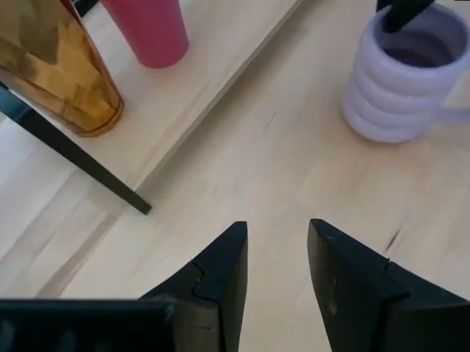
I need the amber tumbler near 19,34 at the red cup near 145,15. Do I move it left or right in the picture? right
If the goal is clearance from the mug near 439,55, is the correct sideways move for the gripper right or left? left
